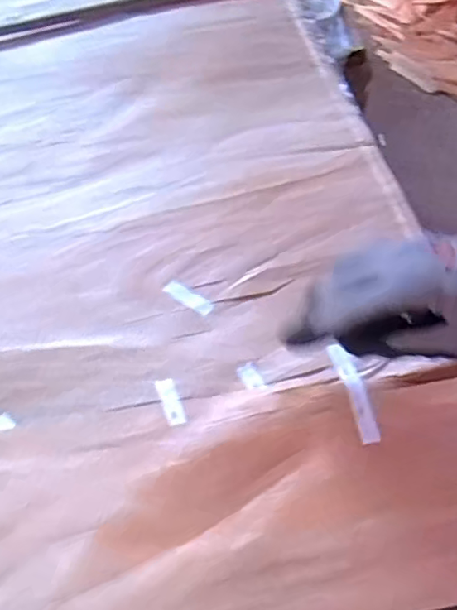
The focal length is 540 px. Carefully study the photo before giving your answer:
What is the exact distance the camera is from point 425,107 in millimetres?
1680

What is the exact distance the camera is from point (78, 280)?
47.0 centimetres

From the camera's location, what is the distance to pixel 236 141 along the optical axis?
56.0 cm

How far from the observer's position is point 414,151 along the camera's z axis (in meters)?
1.609

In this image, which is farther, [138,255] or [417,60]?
[417,60]

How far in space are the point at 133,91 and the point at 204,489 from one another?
434 mm

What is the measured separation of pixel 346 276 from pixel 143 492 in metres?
0.206

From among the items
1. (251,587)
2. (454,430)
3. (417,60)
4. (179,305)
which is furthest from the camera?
(417,60)

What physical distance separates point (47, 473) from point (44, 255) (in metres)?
0.196

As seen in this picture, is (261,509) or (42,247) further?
(42,247)

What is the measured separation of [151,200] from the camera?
0.511 meters

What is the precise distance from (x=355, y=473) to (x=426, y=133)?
147.4cm

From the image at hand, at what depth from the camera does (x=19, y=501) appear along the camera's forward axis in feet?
1.261

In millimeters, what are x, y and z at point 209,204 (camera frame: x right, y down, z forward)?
(-19, -97, 515)

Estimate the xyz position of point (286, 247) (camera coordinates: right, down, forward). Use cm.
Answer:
(5.1, -5.2, 49.1)

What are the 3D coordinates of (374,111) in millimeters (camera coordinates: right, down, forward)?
(438, -584, 1658)

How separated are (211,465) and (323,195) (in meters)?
0.277

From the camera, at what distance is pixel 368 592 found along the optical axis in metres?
0.373

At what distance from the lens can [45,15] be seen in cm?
65.7

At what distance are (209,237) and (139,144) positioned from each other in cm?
14.0

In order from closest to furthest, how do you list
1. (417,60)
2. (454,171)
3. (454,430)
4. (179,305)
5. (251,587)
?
(251,587) < (454,430) < (179,305) < (454,171) < (417,60)

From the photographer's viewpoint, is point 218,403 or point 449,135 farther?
point 449,135

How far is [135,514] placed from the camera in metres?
0.380
